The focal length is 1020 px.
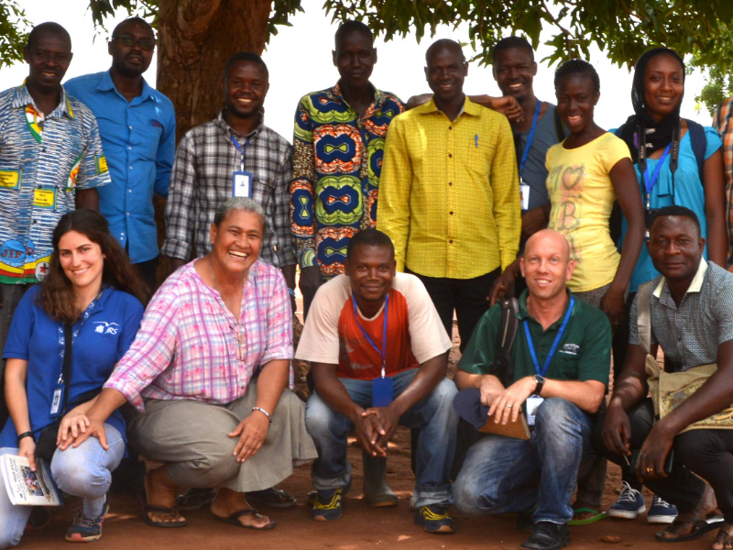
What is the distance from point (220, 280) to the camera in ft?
15.1

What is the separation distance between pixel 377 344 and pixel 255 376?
1.93 ft

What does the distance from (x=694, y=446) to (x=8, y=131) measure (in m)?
3.31

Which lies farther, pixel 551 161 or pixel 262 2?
pixel 262 2

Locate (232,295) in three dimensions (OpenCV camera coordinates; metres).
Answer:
(-0.61, 0.09, 4.64)

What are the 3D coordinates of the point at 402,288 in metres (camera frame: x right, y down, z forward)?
(0.17, 0.06, 4.71)

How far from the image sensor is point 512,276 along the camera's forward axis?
15.9ft

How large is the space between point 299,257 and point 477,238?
36.3 inches

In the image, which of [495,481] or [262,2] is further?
[262,2]

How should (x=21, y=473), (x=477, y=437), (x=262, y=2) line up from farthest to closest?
(x=262, y=2) > (x=477, y=437) > (x=21, y=473)

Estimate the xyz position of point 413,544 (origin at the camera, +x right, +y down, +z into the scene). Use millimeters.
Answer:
(198, 1133, 4293)

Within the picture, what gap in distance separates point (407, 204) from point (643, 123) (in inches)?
47.5

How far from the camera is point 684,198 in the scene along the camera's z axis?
4.64 metres

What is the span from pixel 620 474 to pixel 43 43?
3962 millimetres

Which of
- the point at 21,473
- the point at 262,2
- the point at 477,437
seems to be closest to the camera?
the point at 21,473

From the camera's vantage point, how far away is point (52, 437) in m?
4.23

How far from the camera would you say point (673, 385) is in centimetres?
432

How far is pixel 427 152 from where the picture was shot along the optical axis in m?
5.08

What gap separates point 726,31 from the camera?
911cm

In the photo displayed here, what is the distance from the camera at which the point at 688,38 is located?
8.73 m

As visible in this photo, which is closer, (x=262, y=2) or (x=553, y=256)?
(x=553, y=256)

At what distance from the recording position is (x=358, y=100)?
17.6ft

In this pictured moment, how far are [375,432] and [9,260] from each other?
6.03 feet
